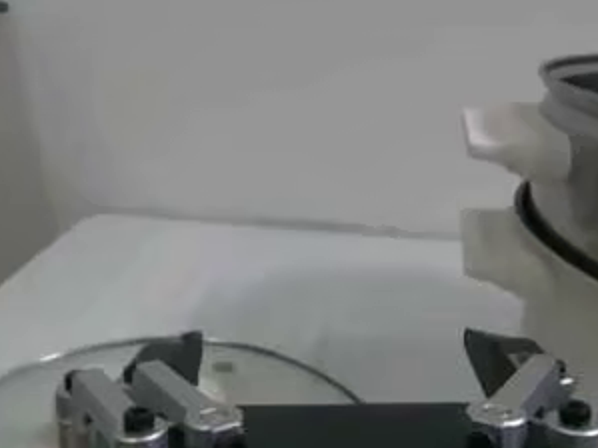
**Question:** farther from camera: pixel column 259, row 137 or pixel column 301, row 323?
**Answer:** Pixel column 259, row 137.

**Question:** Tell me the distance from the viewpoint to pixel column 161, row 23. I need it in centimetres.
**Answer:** 67.7 centimeters.

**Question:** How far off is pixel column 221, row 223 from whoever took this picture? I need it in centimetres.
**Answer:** 72.8 centimeters.

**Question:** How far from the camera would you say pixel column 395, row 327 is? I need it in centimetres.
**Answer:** 53.2 centimeters.

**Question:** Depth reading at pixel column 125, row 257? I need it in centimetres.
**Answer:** 64.7 centimeters.

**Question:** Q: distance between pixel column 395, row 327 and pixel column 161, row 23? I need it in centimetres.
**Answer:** 39.2 centimeters.

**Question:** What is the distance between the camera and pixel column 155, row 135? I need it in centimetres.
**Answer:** 72.0 centimeters.

